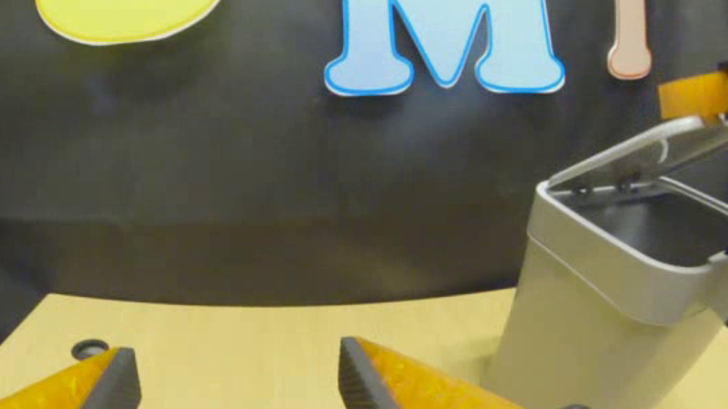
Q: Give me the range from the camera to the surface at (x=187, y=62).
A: 52.2 cm or so.
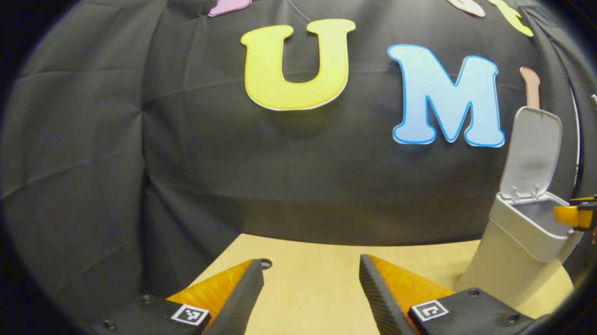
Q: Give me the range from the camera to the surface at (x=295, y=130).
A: 57.8 cm or so.
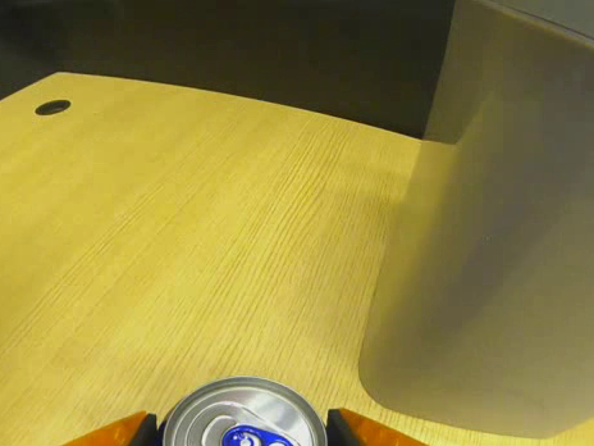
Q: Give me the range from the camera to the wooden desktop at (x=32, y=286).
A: 26.9 cm or so.
